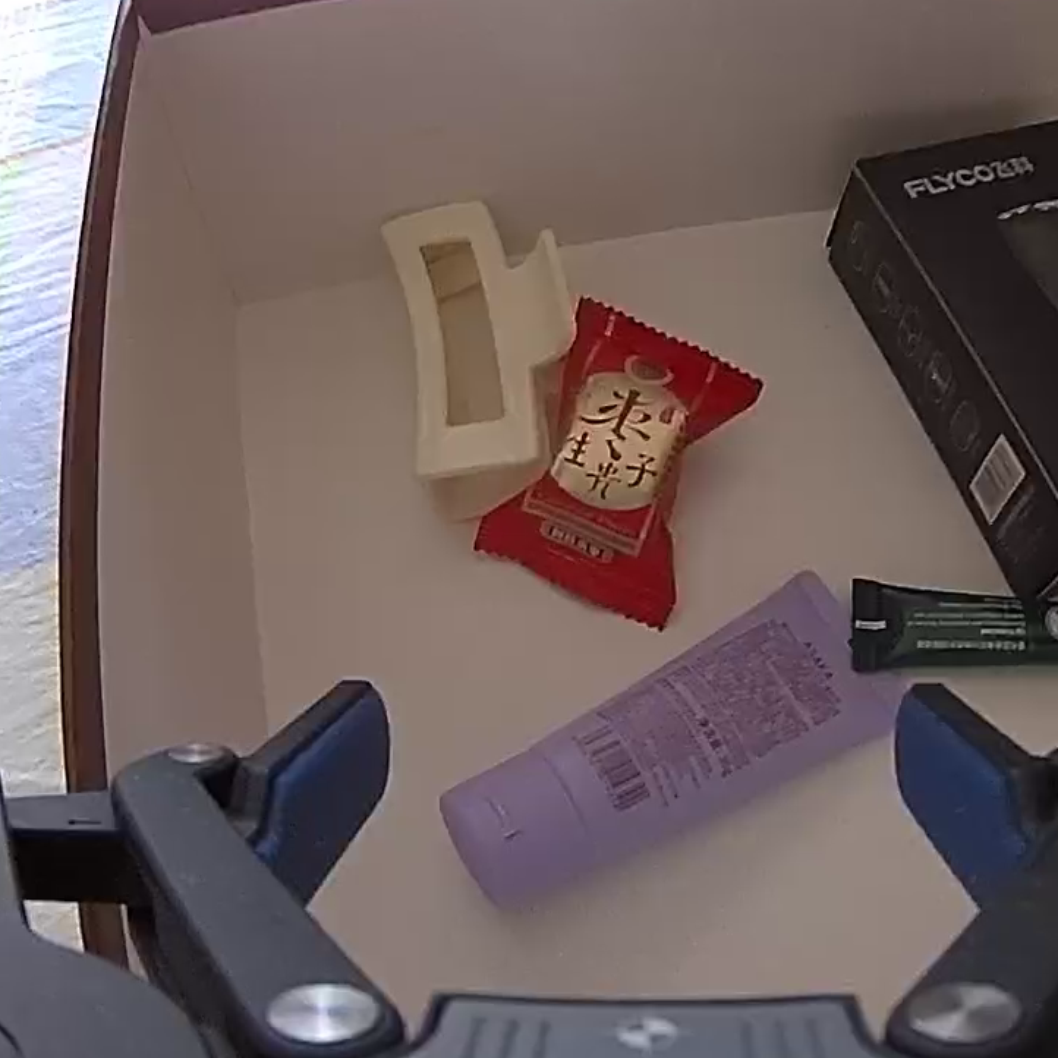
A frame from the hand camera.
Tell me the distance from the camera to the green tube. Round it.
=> 26 centimeters
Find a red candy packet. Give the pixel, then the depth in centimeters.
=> column 617, row 457, 26 centimeters
